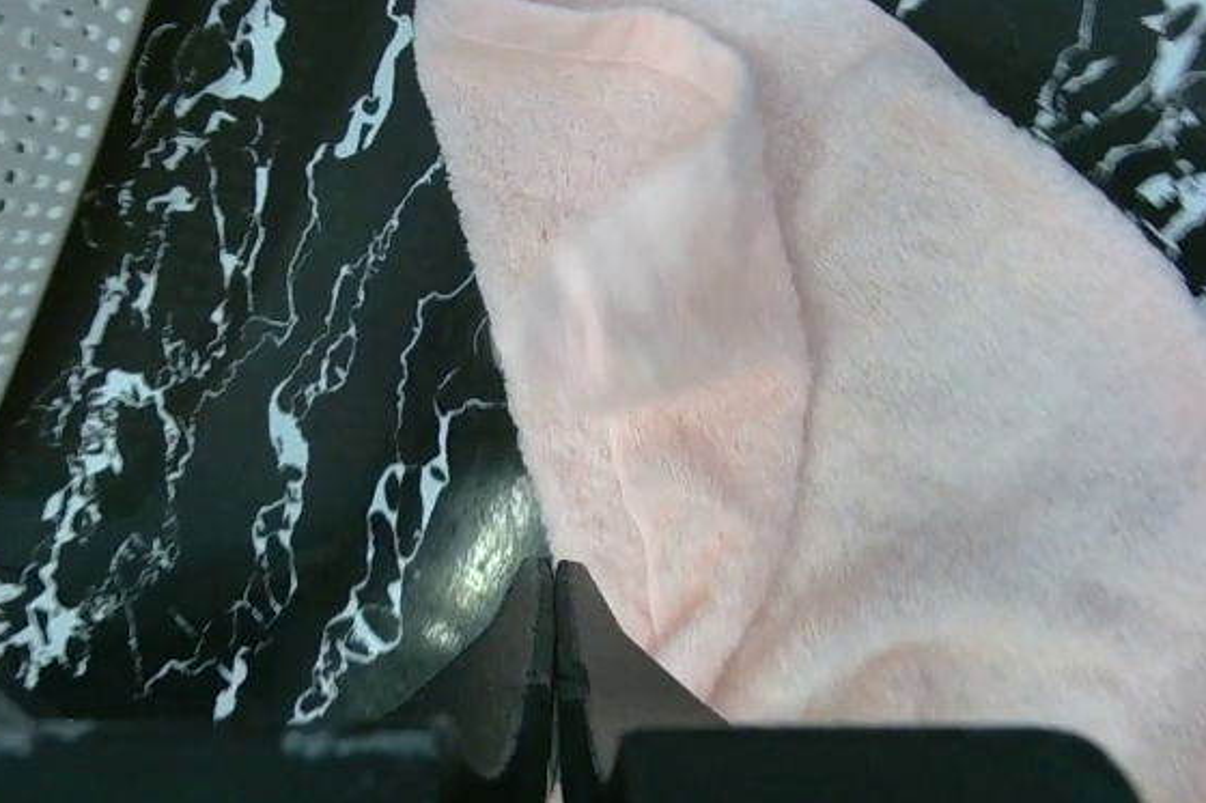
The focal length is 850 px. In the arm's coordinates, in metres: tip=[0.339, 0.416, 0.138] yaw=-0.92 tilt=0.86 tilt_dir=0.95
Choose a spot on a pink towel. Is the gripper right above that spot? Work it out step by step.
Pink towel: pixel (884, 425)
Spot straight below the gripper: (691, 510)
Error right in the picture ≈ 0.057 m
Error up in the picture ≈ 0.027 m
Picture right, in the arm's axes = (cos(yaw), sin(yaw)) = (cos(-0.92), sin(-0.92)) = (0.606, -0.796)
Picture up, in the arm's axes = (-sin(yaw), cos(yaw)) = (0.796, 0.606)
Move = error right · picture right + error up · picture up = 0.057 · (0.606, -0.796) + 0.027 · (0.796, 0.606) = (0.056, -0.029) m
Target = tip + move = (0.339, 0.416) + (0.056, -0.029) = (0.395, 0.387) m
Length of the move = √(0.056² + (-0.029)²) = 0.063 m
Lined up (within 0.02 m)? 0.063 ≥ 0.02, so no
